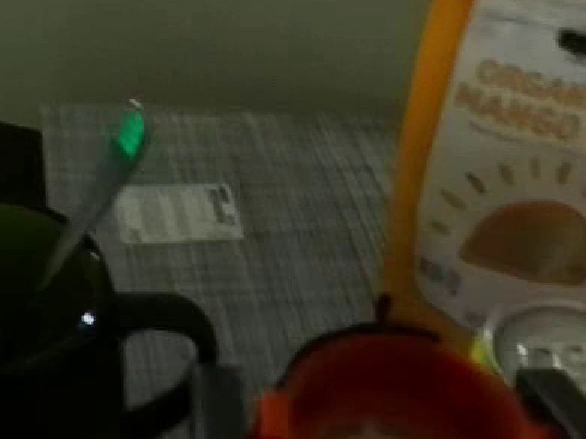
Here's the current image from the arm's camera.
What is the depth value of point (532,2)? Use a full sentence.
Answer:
From the viewpoint of this photo, point (532,2) is 42.2 cm away.
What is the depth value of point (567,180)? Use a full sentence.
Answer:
From the viewpoint of this photo, point (567,180) is 46.0 cm away.
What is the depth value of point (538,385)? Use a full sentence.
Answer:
From the viewpoint of this photo, point (538,385) is 16.0 cm away.
